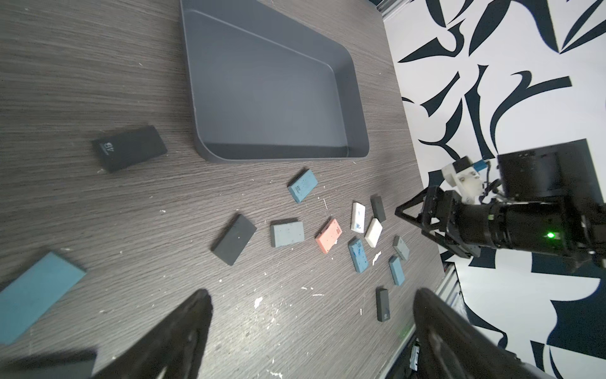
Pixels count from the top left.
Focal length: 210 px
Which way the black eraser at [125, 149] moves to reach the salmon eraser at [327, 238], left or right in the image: right.
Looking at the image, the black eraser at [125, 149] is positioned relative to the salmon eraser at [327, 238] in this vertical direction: up.
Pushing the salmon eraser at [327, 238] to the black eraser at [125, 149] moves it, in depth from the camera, closer
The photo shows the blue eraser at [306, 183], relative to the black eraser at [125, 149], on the right.
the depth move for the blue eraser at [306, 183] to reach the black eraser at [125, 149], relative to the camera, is closer
